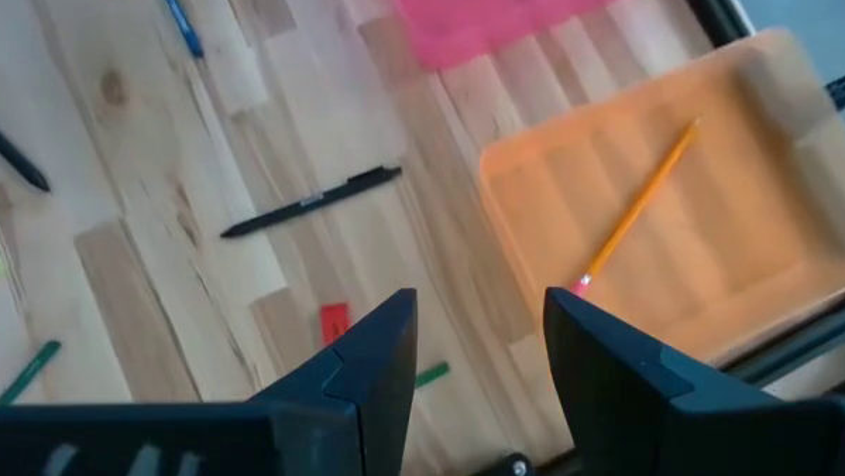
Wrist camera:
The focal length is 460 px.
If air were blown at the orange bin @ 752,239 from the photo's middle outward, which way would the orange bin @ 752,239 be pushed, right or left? Right
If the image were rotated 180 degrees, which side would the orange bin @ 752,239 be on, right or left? Left
